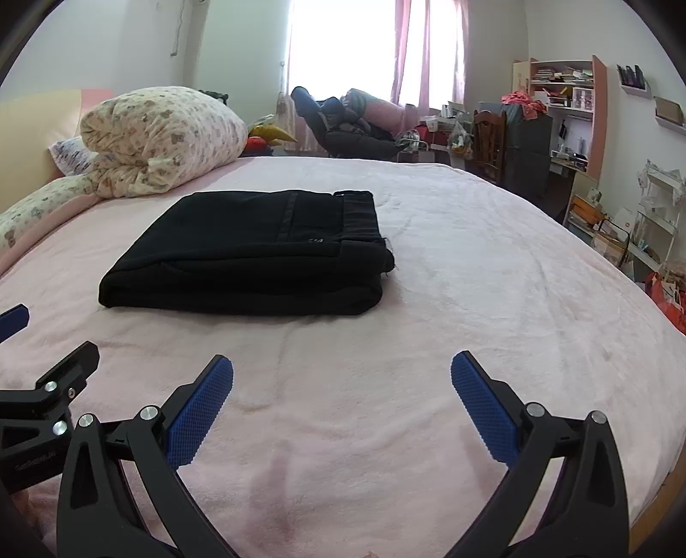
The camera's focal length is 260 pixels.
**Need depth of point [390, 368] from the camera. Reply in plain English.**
Roughly 176mm from the viewpoint.

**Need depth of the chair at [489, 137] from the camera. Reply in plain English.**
Roughly 1473mm from the viewpoint.

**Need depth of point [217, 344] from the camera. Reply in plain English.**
Roughly 186mm from the viewpoint.

